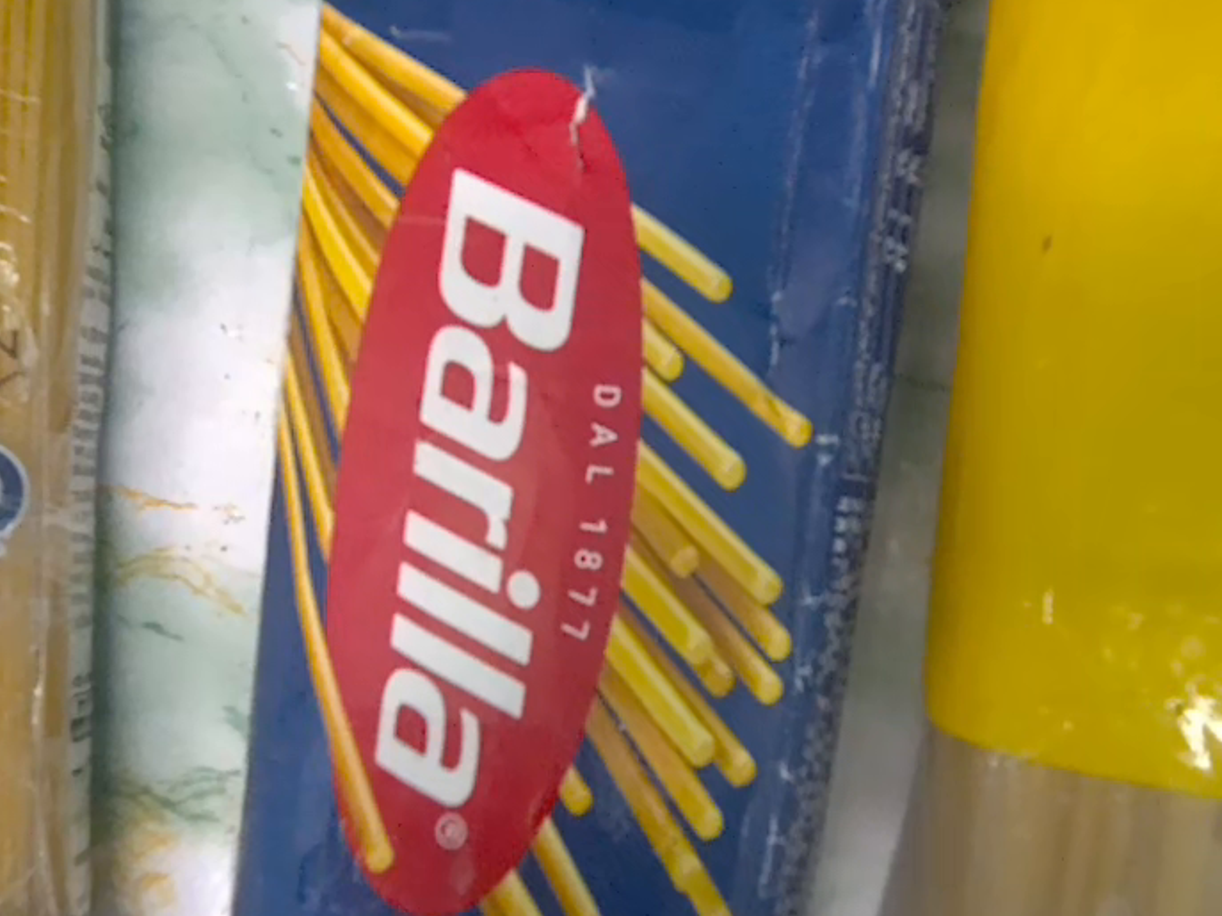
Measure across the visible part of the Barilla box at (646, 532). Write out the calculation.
Actual size ≈ 6.5 cm
Opposite edges: (275, 495), (859, 554)
Apparent size = sqrt((859 - 275)^2 + (554 - 495)^2) = 587 px
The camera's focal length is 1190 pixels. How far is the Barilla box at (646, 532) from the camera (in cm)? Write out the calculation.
Depth = focal length * actual size / apparent size = 1190 * 6.5 / 587 = 13.2 cm
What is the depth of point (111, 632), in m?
0.194
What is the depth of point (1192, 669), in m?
0.113
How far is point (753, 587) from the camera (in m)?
0.125
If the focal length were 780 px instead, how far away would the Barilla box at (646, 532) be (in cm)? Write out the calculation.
Depth = focal length * actual size / apparent size = 780 * 6.5 / 587 = 8.6 cm
